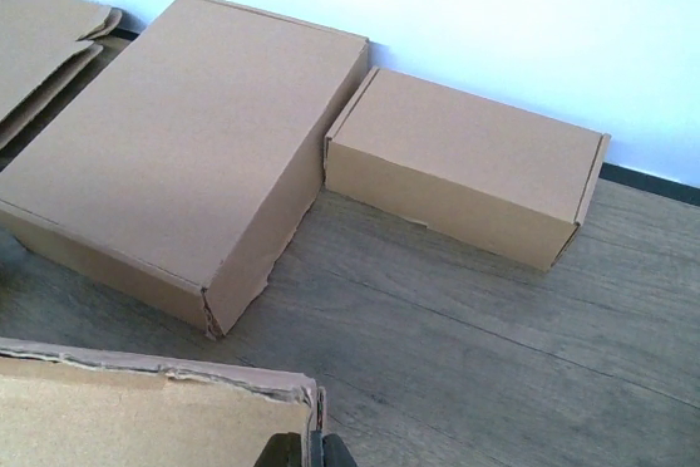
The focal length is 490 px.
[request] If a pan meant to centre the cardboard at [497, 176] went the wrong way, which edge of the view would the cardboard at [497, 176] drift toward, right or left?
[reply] right
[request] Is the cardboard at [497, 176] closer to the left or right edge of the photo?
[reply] right
